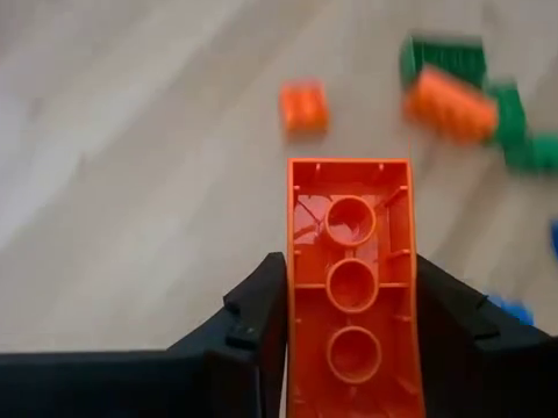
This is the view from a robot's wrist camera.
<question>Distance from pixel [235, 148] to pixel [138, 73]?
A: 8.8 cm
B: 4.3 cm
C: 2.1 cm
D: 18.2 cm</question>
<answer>A</answer>
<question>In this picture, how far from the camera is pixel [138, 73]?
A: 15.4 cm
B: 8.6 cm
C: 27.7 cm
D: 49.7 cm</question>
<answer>C</answer>
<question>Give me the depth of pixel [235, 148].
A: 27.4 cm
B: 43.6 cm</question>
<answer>A</answer>
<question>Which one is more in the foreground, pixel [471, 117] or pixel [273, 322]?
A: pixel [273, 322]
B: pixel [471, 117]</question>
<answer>A</answer>
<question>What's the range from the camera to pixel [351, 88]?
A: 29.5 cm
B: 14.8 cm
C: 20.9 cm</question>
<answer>A</answer>
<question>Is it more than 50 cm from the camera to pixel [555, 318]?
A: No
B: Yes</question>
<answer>A</answer>
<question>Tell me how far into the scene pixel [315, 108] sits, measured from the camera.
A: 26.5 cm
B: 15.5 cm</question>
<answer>A</answer>
